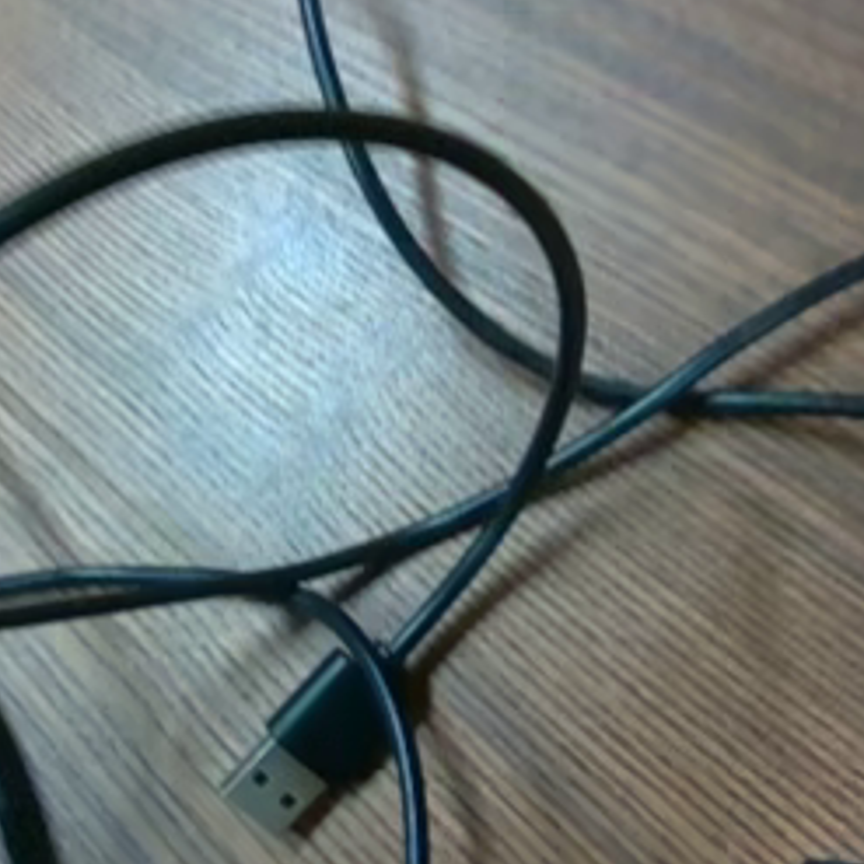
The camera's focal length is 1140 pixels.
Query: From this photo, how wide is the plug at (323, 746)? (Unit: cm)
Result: 1.5 centimeters
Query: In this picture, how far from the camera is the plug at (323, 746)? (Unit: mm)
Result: 174 millimeters
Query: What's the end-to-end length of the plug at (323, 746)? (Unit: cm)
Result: 2.9 centimeters
